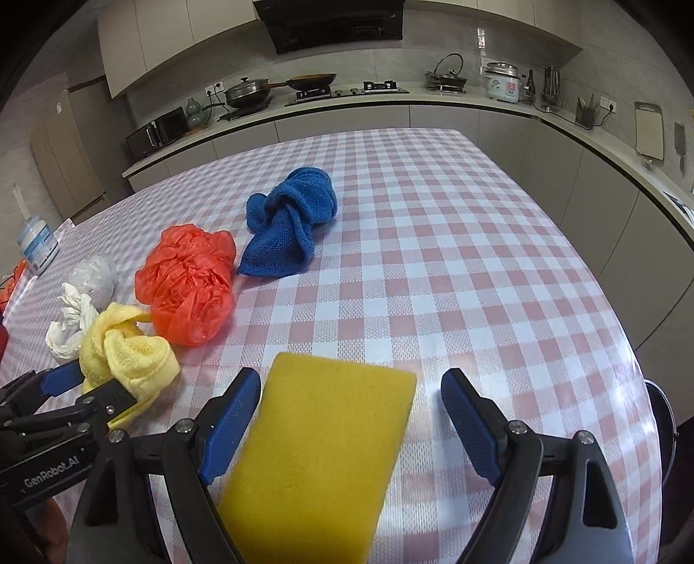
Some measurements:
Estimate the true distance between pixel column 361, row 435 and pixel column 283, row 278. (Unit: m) 0.114 m
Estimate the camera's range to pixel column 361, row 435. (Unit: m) 0.096 m
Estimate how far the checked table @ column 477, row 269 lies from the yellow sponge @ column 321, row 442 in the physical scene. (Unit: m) 0.137 m
